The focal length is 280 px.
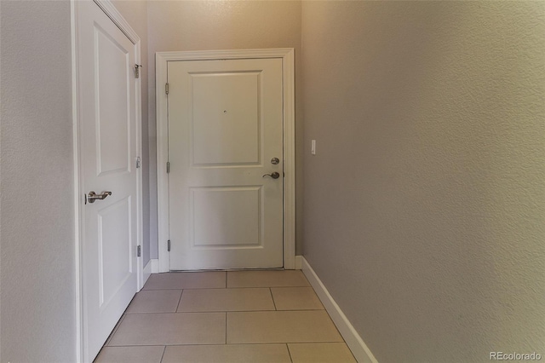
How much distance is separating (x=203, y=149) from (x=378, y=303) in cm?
186

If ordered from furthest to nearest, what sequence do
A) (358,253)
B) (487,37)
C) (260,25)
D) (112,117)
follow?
(260,25) > (112,117) > (358,253) > (487,37)

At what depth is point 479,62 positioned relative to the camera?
72 cm

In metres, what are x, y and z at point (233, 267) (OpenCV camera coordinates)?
(-0.36, 0.79, 2.56)

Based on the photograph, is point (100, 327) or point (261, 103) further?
point (261, 103)

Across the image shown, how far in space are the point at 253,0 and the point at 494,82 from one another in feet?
7.60

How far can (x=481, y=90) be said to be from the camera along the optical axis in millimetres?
714

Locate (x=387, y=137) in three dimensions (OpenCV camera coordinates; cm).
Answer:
(48, -18, 115)

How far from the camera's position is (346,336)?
1.57 metres

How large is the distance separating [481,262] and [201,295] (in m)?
1.87

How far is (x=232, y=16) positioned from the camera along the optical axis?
2436 millimetres

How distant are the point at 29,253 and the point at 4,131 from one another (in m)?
0.43

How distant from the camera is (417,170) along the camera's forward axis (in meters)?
0.97

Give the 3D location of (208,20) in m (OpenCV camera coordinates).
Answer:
(-0.56, -1.40, 2.43)

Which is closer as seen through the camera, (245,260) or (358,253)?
(358,253)

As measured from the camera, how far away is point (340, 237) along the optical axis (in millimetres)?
1674

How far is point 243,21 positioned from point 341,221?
6.36 feet

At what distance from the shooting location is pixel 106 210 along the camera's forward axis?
5.30 feet

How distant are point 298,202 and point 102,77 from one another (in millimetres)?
1743

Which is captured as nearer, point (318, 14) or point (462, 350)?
point (462, 350)

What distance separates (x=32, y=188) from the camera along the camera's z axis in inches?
40.1

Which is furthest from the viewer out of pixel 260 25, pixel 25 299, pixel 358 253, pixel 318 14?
pixel 260 25

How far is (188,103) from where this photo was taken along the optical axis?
2.47 meters
